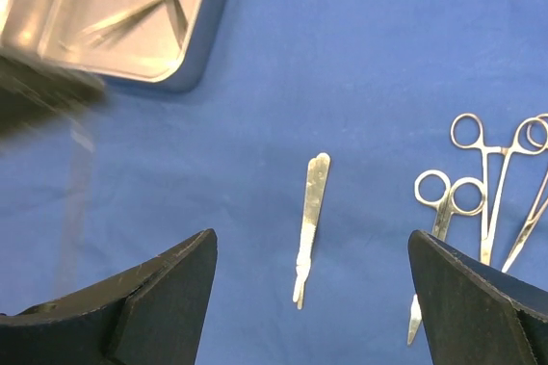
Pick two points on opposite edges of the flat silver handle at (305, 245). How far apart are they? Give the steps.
Actual size ≈ 12.7 cm
Edge pixels: (295, 304), (321, 153)
Apparent size = √((321 − 295)² + (304 − 153)²) = 153 px
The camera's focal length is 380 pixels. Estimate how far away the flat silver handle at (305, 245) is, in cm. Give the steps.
Depth = focal length × actual size ÷ apparent size = 380 × 12.7 ÷ 153 = 31.5 cm
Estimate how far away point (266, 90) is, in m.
0.349
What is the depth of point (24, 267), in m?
0.388
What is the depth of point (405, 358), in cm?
28.4
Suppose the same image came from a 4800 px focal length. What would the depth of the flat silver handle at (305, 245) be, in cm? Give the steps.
Depth = focal length × actual size ÷ apparent size = 4800 × 12.7 ÷ 153 = 398.4 cm
